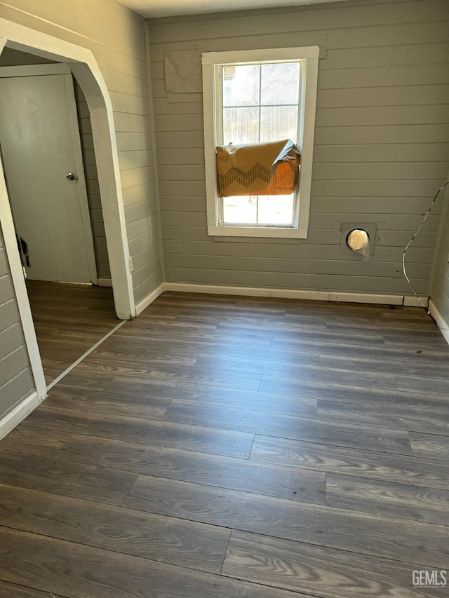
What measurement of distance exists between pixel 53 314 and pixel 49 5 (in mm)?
2274

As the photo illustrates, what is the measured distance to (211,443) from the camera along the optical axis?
6.62 feet

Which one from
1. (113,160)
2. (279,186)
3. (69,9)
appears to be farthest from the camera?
(279,186)

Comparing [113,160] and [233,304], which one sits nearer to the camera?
[113,160]

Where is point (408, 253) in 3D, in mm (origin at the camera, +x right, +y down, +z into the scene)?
(1587, -393, 3465)

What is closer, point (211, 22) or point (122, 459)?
point (122, 459)

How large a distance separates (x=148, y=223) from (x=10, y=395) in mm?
2010

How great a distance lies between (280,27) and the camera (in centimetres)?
314

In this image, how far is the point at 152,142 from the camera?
3658mm

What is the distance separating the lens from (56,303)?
12.5ft

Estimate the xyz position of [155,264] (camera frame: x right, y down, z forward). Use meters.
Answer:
(-0.67, -0.33, 3.90)

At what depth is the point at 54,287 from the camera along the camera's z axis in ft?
13.8

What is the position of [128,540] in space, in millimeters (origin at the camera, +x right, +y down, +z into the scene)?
(-367, 926, 1542)

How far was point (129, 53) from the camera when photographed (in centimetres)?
315

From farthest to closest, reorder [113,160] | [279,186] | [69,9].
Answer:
1. [279,186]
2. [113,160]
3. [69,9]

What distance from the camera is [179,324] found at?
10.9ft

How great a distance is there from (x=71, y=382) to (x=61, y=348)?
50 centimetres

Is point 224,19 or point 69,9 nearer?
point 69,9

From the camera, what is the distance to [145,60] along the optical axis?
3.43 m

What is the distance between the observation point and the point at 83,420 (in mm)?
2213

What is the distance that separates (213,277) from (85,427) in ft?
6.97

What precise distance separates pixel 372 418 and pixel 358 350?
2.51 feet

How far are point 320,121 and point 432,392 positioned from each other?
88.1 inches
